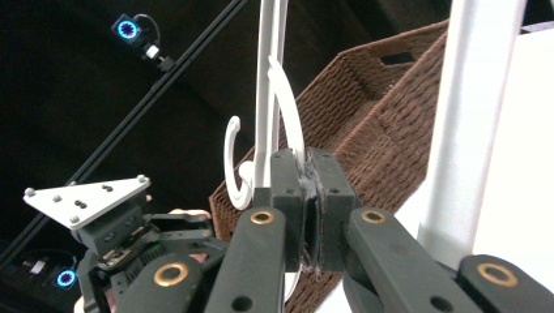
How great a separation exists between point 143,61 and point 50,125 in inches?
15.08

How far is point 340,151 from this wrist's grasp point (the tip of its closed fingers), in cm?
19.5

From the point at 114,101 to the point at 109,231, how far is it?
0.97 meters

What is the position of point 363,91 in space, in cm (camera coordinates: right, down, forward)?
(17.5, -12.9, 57.0)

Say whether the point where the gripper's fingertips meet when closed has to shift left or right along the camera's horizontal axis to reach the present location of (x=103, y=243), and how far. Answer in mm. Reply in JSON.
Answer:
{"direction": "left", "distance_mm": 136}

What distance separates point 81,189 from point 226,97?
0.96 m

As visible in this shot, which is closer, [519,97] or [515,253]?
[515,253]

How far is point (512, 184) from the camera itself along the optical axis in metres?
0.27

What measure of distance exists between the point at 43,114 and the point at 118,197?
102.4 centimetres

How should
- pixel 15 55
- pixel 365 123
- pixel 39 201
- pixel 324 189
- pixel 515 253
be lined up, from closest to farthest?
1. pixel 324 189
2. pixel 39 201
3. pixel 515 253
4. pixel 365 123
5. pixel 15 55

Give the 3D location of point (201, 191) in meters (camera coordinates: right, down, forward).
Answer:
(-0.313, 0.147, 1.194)

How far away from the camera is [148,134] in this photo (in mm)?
1070

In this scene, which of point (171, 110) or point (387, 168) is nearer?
point (387, 168)

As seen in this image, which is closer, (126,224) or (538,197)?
(126,224)

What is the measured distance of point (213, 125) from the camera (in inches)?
45.29

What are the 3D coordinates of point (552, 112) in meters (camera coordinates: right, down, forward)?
(0.278, -0.044, 0.285)

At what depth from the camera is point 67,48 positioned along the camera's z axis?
938 millimetres

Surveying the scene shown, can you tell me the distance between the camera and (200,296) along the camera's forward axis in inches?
2.22

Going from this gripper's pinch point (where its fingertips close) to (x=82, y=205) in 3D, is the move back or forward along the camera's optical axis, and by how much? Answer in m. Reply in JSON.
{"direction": "forward", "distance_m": 0.086}

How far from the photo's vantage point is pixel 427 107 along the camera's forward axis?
318mm

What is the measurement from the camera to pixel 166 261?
61 mm

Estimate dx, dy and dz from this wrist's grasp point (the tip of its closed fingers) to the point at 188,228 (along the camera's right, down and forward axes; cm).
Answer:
(-8.8, 5.9, 14.2)

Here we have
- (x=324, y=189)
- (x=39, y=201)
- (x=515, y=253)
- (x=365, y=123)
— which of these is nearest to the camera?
(x=324, y=189)

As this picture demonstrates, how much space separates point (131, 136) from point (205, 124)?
10.84 inches

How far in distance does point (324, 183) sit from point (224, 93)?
109.9 cm

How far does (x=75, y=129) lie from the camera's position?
995 millimetres

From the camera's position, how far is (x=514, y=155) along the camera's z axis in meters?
0.28
